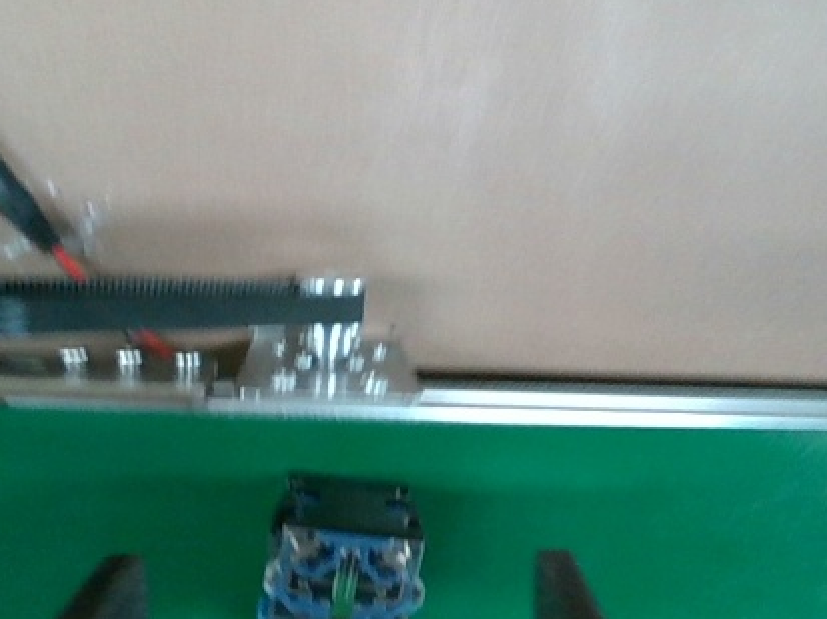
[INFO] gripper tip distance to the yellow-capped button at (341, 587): 12 millimetres
